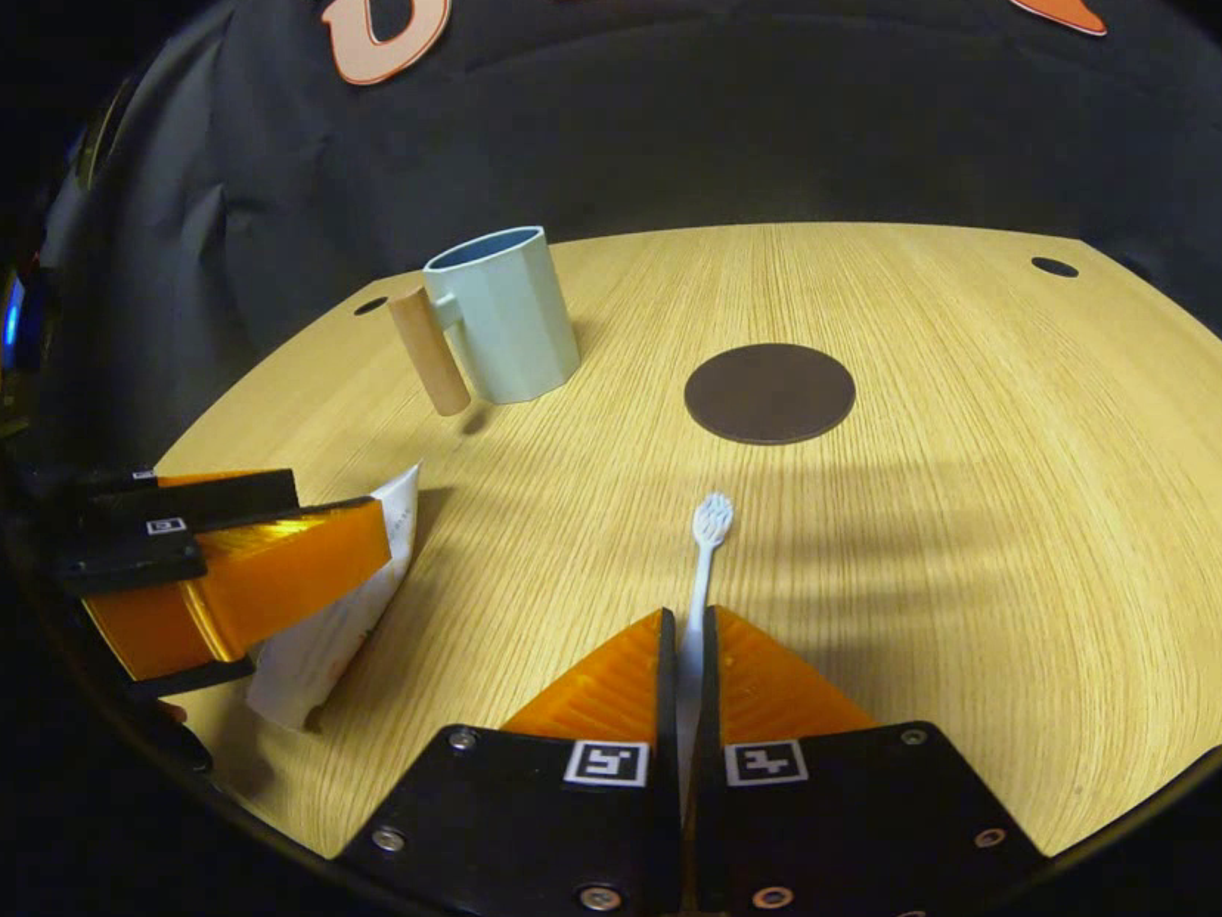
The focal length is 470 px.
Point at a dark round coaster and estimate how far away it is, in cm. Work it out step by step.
Pixel: (766, 393)
Opposite edges: (685, 393), (855, 393)
Size in pixels = 855 − 685 = 170 px
Actual size ≈ 8.7 cm
Distance = focal length × actual size ÷ size in pixels = 470 × 8.7 ÷ 170 = 24.1 cm
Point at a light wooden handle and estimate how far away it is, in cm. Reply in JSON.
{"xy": [418, 327], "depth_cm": 19.7}
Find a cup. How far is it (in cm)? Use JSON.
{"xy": [483, 304], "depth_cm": 21.9}
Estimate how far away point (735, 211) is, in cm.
47.9
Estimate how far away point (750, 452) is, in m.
0.205
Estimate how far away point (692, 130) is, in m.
0.413
